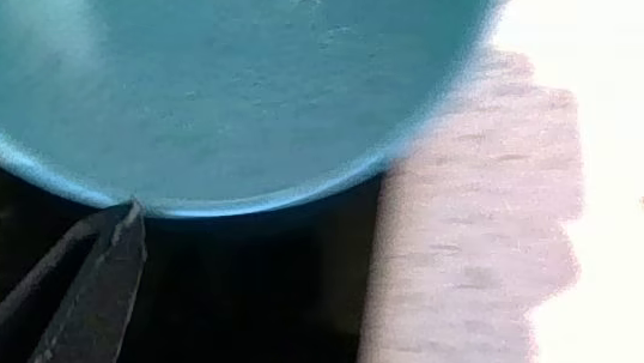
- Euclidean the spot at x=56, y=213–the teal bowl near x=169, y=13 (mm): 56
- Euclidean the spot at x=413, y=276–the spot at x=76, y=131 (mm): 84
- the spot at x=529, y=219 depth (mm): 192
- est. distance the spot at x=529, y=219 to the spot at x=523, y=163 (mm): 14
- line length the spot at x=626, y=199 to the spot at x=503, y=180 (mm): 33
